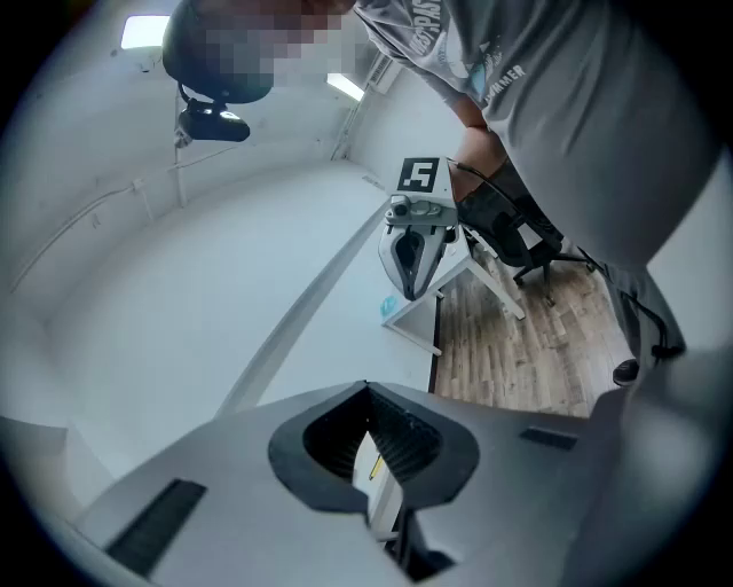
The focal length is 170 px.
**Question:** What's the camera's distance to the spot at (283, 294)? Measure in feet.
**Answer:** 3.7 ft

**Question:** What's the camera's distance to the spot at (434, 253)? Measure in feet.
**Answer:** 0.7 ft

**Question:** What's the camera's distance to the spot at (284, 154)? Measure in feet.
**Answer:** 6.4 ft

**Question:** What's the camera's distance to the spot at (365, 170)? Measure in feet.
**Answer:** 11.7 ft

